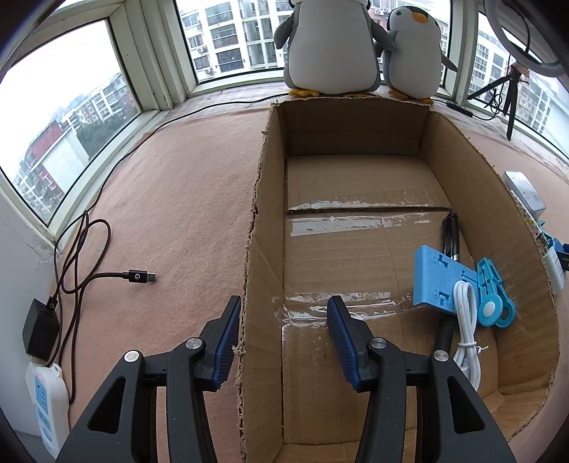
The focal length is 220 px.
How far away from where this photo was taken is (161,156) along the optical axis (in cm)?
27.0

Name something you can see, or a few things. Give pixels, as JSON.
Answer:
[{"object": "cardboard box", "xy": [472, 167]}, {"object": "black cable", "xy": [106, 275]}]

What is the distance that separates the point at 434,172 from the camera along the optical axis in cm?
17.9

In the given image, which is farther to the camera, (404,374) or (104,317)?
(104,317)

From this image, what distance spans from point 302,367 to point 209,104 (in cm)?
47.0

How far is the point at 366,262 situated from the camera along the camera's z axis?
0.143 m

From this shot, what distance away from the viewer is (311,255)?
0.150 meters

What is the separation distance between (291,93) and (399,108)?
0.777ft

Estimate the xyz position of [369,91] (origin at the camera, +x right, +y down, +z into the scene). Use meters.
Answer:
(0.159, -0.286, 0.320)

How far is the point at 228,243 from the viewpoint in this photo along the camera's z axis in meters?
0.168

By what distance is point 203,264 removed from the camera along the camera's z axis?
0.526 ft

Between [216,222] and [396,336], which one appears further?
[216,222]

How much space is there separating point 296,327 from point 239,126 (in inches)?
10.96

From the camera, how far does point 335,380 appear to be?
10.3 centimetres

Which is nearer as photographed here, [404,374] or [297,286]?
[404,374]

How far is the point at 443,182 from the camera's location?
0.543ft

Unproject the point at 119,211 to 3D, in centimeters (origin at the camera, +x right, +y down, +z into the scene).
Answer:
(-20.8, -3.9, 21.5)

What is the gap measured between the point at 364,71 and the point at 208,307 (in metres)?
0.414
